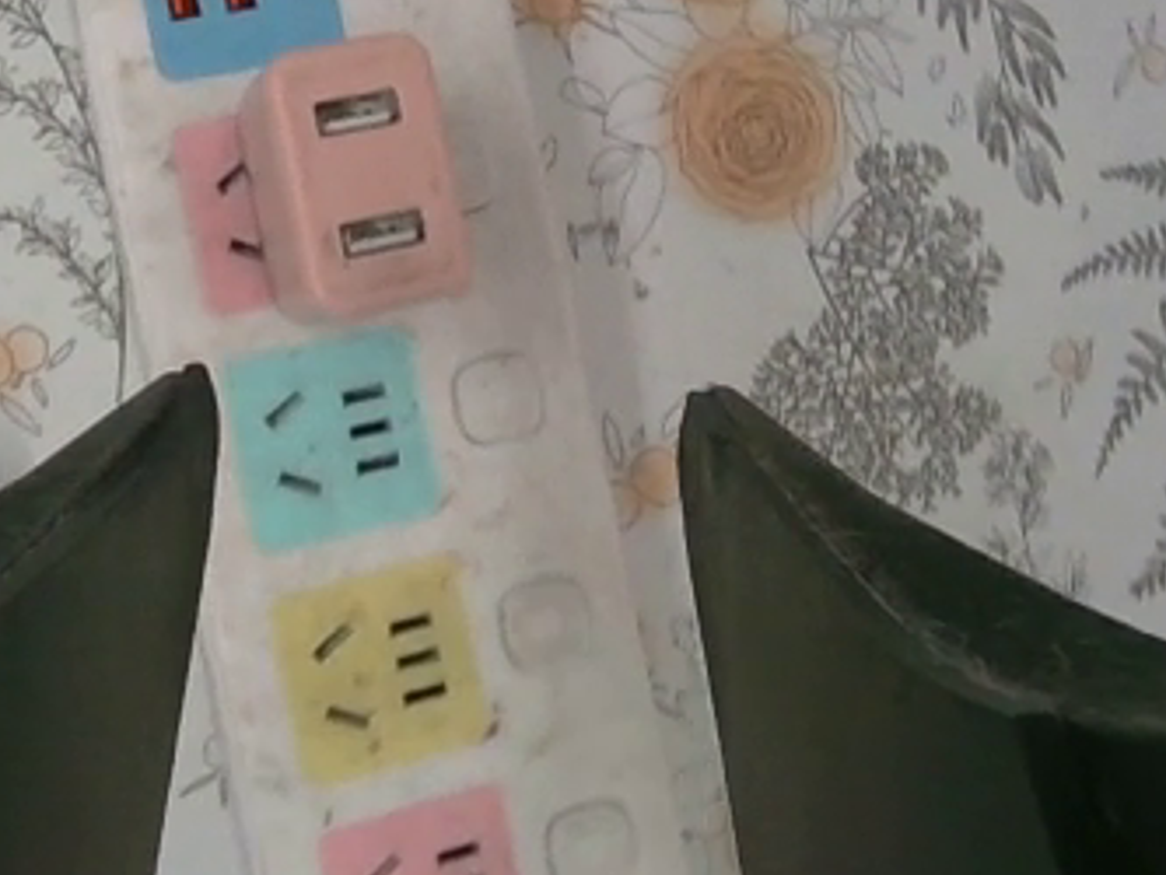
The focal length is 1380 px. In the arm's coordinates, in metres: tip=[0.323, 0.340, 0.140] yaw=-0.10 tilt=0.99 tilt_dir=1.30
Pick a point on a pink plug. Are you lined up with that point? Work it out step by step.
Pink plug: at (351, 190)
Spot straight below the gripper: (319, 397)
Offset right in the image ~ -0.002 m
Offset up in the image ~ 0.031 m
Image right, in the arm's axes = (cos(yaw), sin(yaw)) = (cos(-0.10), sin(-0.10)) = (0.995, -0.100)
Image up, in the arm's axes = (-sin(yaw), cos(yaw)) = (0.100, 0.995)
Move = offset right * image right + offset up * image up = -0.002 * (0.995, -0.100) + 0.031 * (0.100, 0.995) = (0.001, 0.031) m
New position = tip + move = (0.323, 0.340) + (0.001, 0.031) = (0.324, 0.371) m
Length of the move = sqrt(0.001**2 + 0.031**2) = 0.031 m
Lined up (within 0.02 m)? 0.031 >= 0.02, so no
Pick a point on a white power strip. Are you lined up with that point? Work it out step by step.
White power strip: at (544, 610)
Spot straight below the gripper: (319, 397)
Offset right in the image ~ 0.042 m
Offset up in the image ~ -0.038 m
Image right, in the arm's axes = (cos(yaw), sin(yaw)) = (cos(-0.10), sin(-0.10)) = (0.995, -0.100)
Image up, in the arm's axes = (-sin(yaw), cos(yaw)) = (0.100, 0.995)
Move = offset right * image right + offset up * image up = 0.042 * (0.995, -0.100) + (-0.038) * (0.100, 0.995) = (0.038, -0.042) m
New position = tip + move = (0.323, 0.340) + (0.038, -0.042) = (0.361, 0.298) m
Length of the move = sqrt(0.038**2 + (-0.042)**2) = 0.057 m
Lined up (within 0.02 m)? 0.057 >= 0.02, so no
